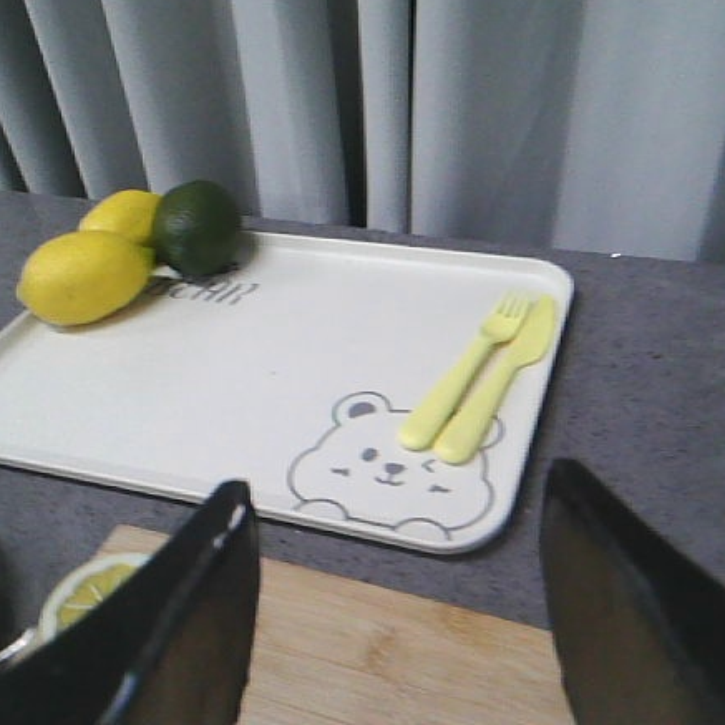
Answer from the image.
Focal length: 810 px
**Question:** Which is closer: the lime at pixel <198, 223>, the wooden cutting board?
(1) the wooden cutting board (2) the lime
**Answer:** 1

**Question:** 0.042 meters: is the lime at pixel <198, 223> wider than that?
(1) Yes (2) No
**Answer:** 1

